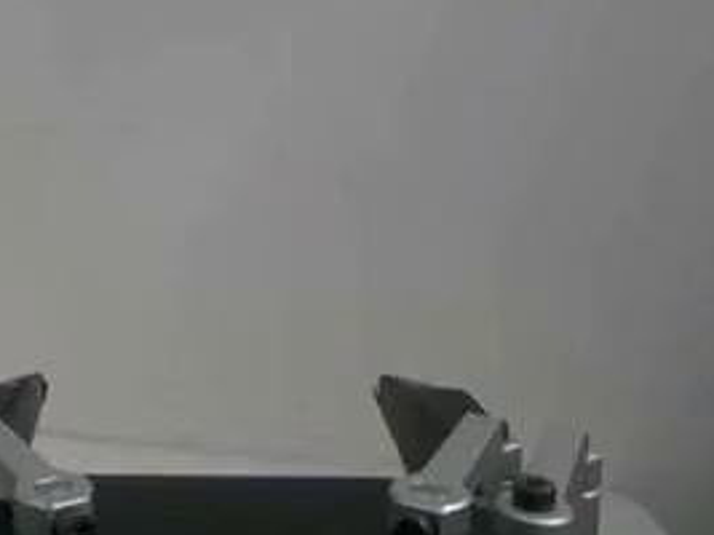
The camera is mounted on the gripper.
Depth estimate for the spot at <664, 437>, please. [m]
About 0.640 m.
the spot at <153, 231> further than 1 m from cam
No.
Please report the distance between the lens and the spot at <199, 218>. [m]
Somewhere near 0.562 m.
